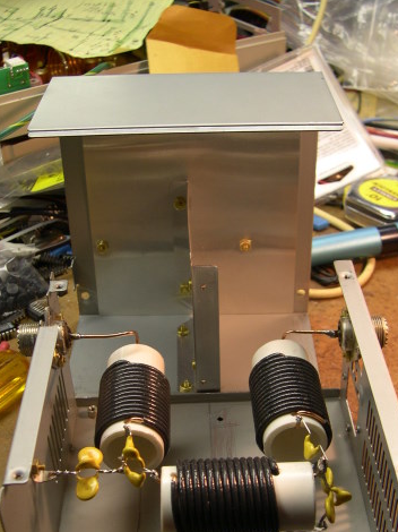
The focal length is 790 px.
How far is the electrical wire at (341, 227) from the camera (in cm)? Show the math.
Opposite edges: (323, 209), (323, 301)
Real size ~ 6.5 cm
Size in pixels = 301 - 209 = 92 px
Distance from the camera = focal length * real size / size in pixels = 790 * 6.5 / 92 = 55.8 cm
